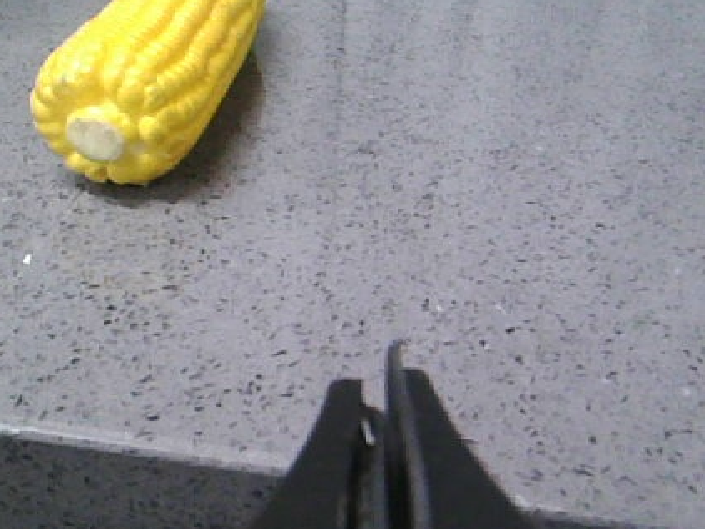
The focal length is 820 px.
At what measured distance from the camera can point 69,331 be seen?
0.693 ft

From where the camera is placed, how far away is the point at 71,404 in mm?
192

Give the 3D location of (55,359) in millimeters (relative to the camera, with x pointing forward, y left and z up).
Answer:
(203, 72, -23)

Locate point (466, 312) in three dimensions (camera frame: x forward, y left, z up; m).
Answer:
(0.227, -0.032, -0.013)

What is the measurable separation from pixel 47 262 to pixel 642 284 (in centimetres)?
17.1

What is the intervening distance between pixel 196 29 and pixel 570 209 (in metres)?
0.139

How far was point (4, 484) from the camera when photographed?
0.622ft

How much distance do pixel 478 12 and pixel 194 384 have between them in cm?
29.6

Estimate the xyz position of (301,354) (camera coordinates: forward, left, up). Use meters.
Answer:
(0.210, 0.013, -0.023)

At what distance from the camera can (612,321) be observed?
0.229m

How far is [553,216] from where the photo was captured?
0.270 m

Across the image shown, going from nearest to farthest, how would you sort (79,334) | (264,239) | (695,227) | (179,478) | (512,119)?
(179,478)
(79,334)
(264,239)
(695,227)
(512,119)

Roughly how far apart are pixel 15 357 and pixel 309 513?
0.472ft

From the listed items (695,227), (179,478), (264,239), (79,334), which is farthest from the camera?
(695,227)

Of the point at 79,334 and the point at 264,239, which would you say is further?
the point at 264,239

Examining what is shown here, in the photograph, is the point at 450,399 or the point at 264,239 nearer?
the point at 450,399

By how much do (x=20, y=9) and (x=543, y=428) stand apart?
31.3cm

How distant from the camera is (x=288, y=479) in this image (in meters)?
0.088

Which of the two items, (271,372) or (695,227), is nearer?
(271,372)

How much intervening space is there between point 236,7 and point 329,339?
5.95 inches

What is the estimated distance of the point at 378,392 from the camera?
10.8 centimetres

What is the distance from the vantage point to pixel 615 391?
20.7 centimetres

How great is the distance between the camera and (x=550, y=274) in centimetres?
24.4
